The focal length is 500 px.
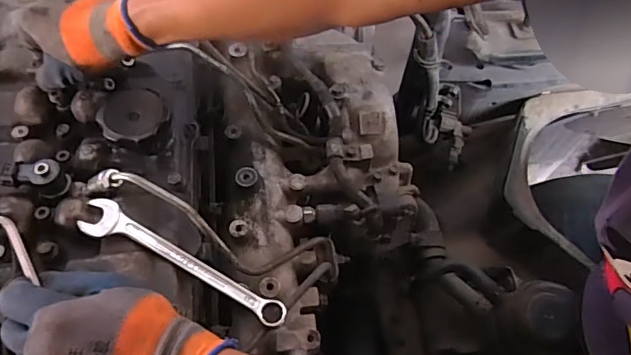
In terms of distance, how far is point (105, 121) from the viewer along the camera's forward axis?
1.542 ft

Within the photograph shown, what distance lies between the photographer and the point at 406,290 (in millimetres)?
705

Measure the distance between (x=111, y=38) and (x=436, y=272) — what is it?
1.513 ft

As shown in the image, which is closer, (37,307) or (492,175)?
(37,307)

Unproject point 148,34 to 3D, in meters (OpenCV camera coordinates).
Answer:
(-0.145, -0.124, 0.429)

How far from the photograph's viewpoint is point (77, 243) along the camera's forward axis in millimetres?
459

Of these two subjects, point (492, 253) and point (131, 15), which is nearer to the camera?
point (131, 15)

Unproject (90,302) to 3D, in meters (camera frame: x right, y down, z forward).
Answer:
(-0.153, 0.085, 0.339)

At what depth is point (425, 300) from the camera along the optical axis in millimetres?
747

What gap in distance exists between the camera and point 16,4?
594 mm

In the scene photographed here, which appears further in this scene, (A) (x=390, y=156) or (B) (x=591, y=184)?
(B) (x=591, y=184)

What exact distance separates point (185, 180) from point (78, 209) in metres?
0.098

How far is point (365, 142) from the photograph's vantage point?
22.56 inches

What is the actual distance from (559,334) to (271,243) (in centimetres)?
31.1

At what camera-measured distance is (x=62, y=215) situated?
0.442 metres

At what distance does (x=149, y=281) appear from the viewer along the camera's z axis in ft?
1.399

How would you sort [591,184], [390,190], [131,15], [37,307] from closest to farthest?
[37,307] → [131,15] → [390,190] → [591,184]

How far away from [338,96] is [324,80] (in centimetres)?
3.4

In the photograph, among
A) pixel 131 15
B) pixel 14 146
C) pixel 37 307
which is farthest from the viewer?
pixel 14 146

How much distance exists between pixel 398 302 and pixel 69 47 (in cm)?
54.9

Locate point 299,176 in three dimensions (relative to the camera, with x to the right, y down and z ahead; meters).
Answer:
(-0.017, -0.001, 0.550)

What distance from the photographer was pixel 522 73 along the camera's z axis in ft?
2.246

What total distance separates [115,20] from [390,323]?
565 mm
